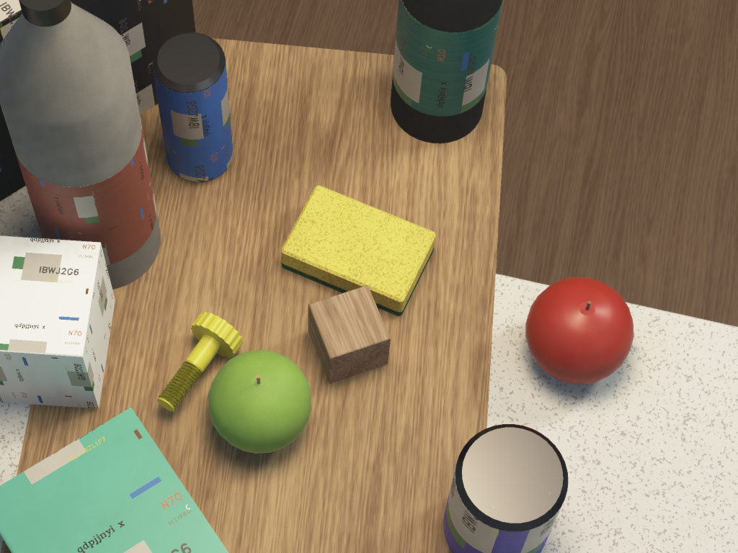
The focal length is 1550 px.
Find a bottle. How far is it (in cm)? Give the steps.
Position in the image: (80, 134)
Edge pixels: (16, 153), (142, 131)
Size in the image = sqrt((142 - 16)^2 + (153 - 131)^2) = 128 px
Real size: about 8.5 cm
Distance from the camera = focal length * real size / size in the image = 1550 * 8.5 / 128 = 102.9 cm
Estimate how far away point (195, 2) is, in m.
2.155
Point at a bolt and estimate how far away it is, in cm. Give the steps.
Position in the image: (201, 356)
Edge pixels: (163, 406), (226, 322)
Size in the image = sqrt((226 - 163)^2 + (406 - 322)^2) = 105 px
Real size: about 7.6 cm
Distance from the camera = focal length * real size / size in the image = 1550 * 7.6 / 105 = 112.2 cm
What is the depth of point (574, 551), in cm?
109.9
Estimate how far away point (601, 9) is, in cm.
217.4
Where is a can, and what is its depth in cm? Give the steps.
Position in the image: (194, 106)
Edge pixels: (159, 112), (228, 101)
Size in the image = sqrt((228 - 159)^2 + (112 - 101)^2) = 70 px
Real size: about 5.2 cm
Distance from the camera = focal length * real size / size in the image = 1550 * 5.2 / 70 = 115.1 cm
